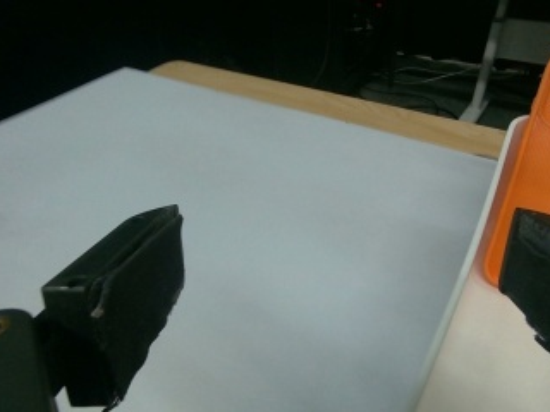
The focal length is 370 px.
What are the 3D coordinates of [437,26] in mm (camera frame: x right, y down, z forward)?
(840, -929, 1860)

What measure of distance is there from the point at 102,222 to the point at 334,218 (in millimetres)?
202

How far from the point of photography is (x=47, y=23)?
98.3 centimetres

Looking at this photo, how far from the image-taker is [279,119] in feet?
1.448

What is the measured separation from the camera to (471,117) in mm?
1487

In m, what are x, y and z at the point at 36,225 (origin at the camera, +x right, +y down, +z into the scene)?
(-0.208, 0.017, 0.342)

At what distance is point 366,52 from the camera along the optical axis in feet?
5.803

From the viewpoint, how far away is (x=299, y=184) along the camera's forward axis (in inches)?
13.65

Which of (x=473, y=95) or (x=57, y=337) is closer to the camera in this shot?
(x=57, y=337)

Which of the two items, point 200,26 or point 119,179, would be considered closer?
point 119,179

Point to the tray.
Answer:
(464, 284)

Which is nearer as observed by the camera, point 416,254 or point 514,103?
point 416,254

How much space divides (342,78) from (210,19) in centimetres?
60.2

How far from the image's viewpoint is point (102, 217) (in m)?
0.342

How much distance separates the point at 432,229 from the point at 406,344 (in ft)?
0.340

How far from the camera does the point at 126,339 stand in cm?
7.0

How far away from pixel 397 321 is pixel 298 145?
0.724 ft

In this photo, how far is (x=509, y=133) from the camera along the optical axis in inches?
8.33
